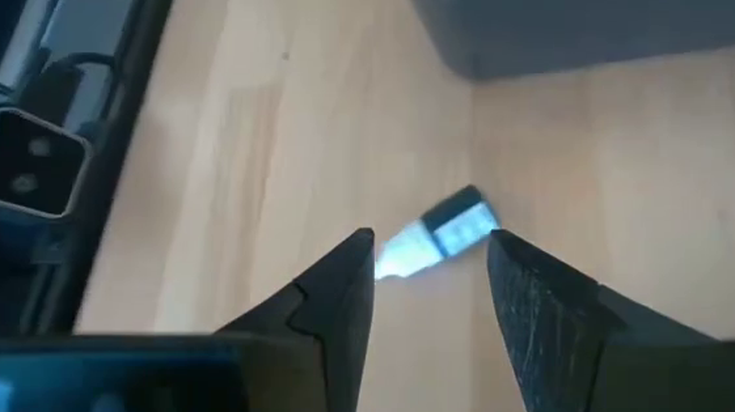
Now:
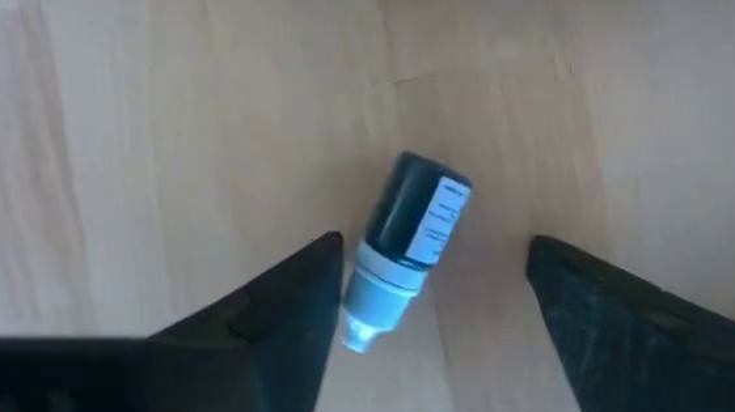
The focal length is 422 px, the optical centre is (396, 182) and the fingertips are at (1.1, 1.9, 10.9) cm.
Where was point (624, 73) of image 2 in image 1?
[630, 158]
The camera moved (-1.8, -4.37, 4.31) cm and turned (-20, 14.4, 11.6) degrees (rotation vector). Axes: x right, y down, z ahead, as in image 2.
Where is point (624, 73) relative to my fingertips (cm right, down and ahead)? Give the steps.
Same point in image 1: (630, 158)
Lens distortion: small
With the camera's turn undone = (630, 158) rotated by (20, -14.4, -11.6) degrees = (497, -26)
Shift in x = 497 - 624 = -127 px
Pixels from centre = 497 - 396 = 101 px
Depth = (focal length * move right - pixels from centre * move ahead) / shift = (422 * (-1.8) - 101 * 4.31) / (-127) = (-759.6 - 435.31) / (-127) = -1194.91 / (-127) = 9.4 cm
Right of the camera = (x - centre x) * depth / focal length = (624 - 396) * 9.4 / 422 = 5.1 cm
Down from the camera = (y - centre y) * depth / focal length = (73 - 182) * 9.4 / 422 = -2.4 cm
From the fingertips = (right, down, depth) - fingertips = (5.1, -2.4, 9.4) - (1.1, 1.9, 10.9) = (4.0, -4.3, -1.5) cm
Would the fingertips close on that exact spot? no
